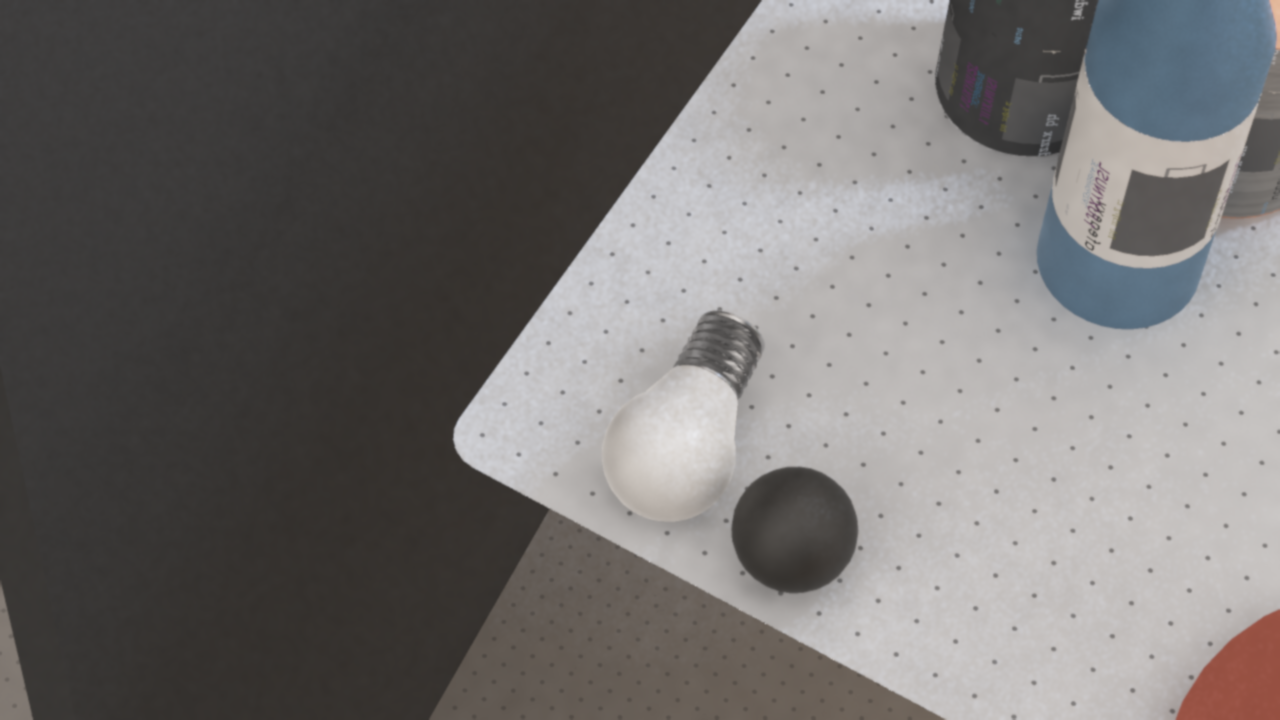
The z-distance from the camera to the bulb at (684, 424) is 1161 mm.
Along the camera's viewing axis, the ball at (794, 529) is 1147 mm out.
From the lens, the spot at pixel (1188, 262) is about 1216 mm away.
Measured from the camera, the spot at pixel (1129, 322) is 1239 mm away.
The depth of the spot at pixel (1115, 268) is 1212 mm.
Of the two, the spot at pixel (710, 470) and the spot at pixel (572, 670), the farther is the spot at pixel (572, 670).
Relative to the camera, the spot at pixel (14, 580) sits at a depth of 1191 mm.
